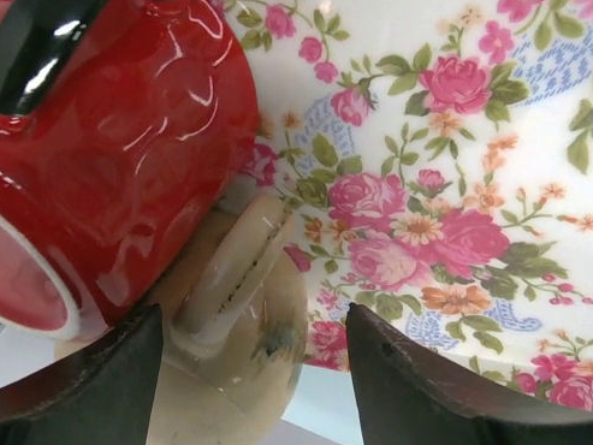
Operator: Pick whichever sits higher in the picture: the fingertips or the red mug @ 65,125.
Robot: the red mug @ 65,125
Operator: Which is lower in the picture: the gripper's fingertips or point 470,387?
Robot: point 470,387
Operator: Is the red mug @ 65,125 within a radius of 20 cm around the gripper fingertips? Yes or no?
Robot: yes
